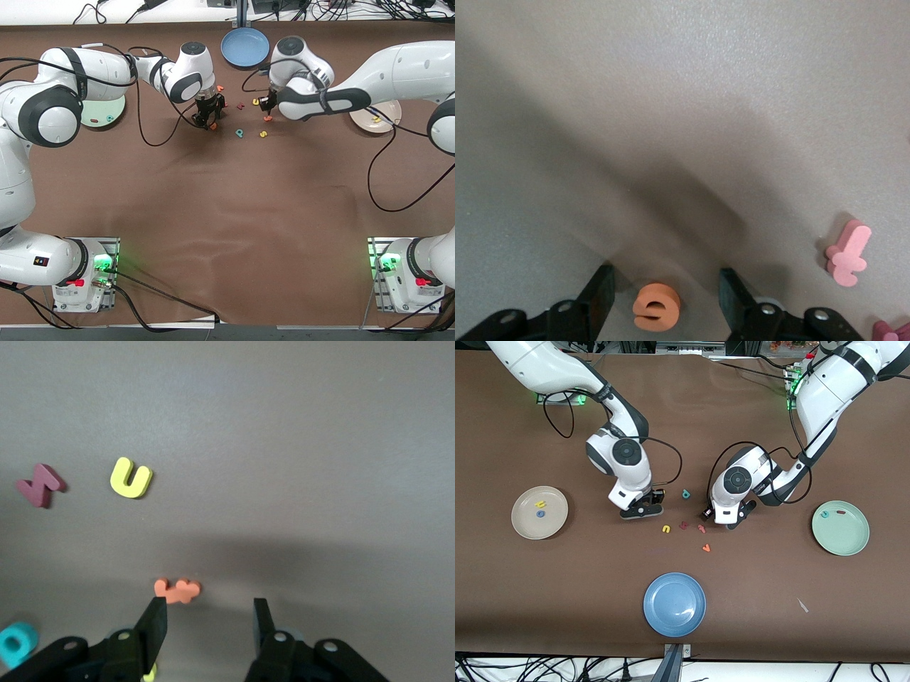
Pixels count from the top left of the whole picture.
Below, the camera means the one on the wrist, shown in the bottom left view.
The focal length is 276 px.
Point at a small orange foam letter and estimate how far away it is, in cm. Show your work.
Location: (177, 590)
Opposite edges: (154, 590), (199, 592)
Apparent size = √((199 − 154)² + (592 − 590)²) = 45 px
Real size ≈ 3.2 cm
Depth = focal length × real size ÷ apparent size = 276 × 3.2 ÷ 45 = 19.6 cm
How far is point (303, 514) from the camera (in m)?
0.198
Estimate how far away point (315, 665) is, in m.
0.104
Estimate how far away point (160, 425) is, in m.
0.192
